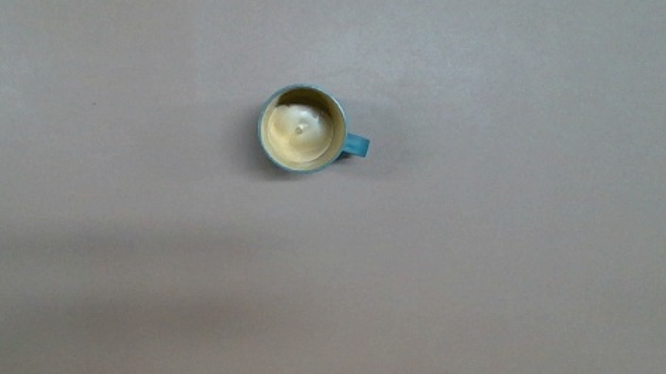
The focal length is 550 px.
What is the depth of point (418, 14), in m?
0.572
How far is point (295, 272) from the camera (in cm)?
62.1
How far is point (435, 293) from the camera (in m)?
0.620
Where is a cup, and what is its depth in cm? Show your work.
Pixel: (305, 135)
Endpoints: (261, 141), (345, 115)
Apparent size = √((345 − 261)² + (141 − 115)²) = 88 px
Physical size ≈ 9.0 cm
Distance = focal length × physical size / apparent size = 550 × 9.0 / 88 = 56.2 cm
